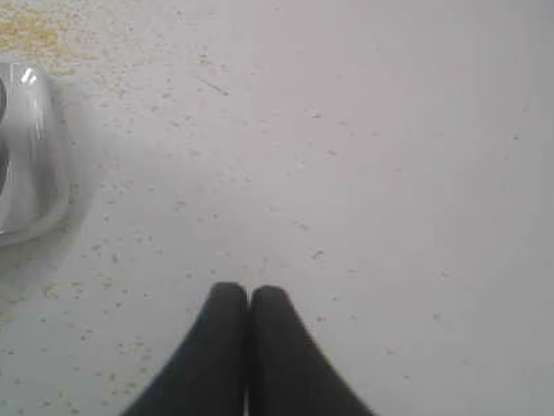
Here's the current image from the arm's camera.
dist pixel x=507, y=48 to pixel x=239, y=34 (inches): 8.9
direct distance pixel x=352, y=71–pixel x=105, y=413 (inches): 12.9
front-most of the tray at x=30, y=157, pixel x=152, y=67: tray at x=30, y=157
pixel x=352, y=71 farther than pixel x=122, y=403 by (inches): 8.9
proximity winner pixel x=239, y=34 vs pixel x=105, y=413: pixel x=105, y=413
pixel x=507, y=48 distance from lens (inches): 21.9
